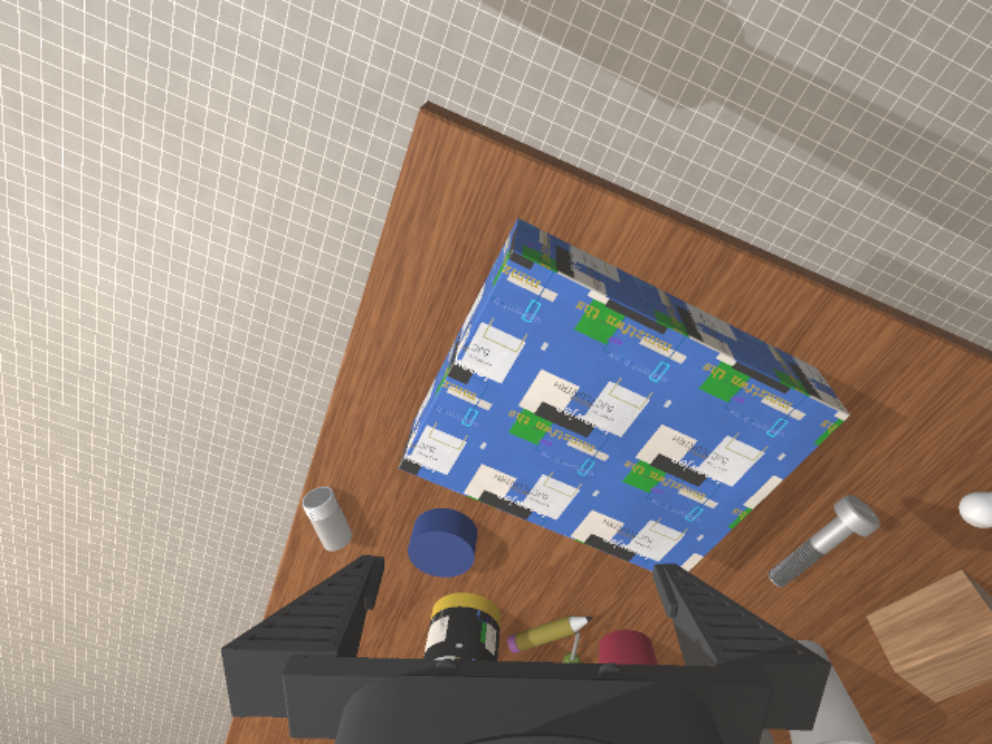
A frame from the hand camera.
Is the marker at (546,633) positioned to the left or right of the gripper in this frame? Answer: right
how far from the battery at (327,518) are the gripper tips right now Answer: 35.2 cm
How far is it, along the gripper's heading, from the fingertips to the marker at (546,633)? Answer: 29.9 cm
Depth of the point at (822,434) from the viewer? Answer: 36.8 cm
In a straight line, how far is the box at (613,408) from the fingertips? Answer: 21.0 cm
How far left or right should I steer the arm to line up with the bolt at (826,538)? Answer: right by 25.0 cm
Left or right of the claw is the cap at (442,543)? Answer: left
